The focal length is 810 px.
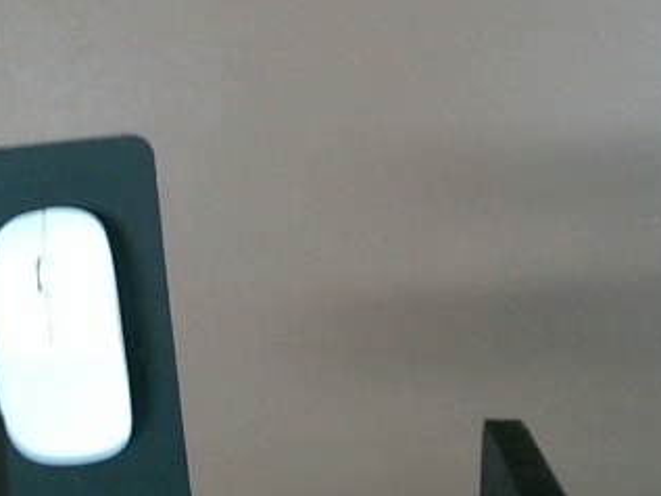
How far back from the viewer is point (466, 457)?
38.4 cm

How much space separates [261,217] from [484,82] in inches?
4.63

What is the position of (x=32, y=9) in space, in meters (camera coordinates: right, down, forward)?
(-0.135, -0.107, 0.349)

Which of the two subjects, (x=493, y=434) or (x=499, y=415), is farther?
(x=499, y=415)

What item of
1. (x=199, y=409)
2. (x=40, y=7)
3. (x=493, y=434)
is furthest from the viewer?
(x=199, y=409)

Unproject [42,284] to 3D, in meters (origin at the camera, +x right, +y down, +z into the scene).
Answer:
(-0.127, 0.016, 0.356)

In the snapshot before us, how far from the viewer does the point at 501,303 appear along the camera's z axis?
37.5 centimetres

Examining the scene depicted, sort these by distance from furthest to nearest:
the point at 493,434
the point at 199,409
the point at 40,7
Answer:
1. the point at 199,409
2. the point at 40,7
3. the point at 493,434

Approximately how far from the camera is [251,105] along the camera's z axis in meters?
0.359

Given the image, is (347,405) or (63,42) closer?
(63,42)

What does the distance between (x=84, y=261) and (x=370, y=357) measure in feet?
0.443

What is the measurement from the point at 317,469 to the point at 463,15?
0.711 feet

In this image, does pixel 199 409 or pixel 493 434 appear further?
pixel 199 409

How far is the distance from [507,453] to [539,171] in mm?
246

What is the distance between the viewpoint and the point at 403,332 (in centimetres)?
37.5

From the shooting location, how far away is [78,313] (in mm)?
357

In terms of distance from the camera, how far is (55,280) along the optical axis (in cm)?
35.5

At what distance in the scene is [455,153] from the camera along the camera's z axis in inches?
14.37

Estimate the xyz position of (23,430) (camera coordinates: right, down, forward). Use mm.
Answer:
(-137, 81, 365)

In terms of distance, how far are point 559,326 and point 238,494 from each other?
166mm

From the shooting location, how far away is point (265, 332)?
373 mm

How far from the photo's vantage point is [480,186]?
1.205 ft

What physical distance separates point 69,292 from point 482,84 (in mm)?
206
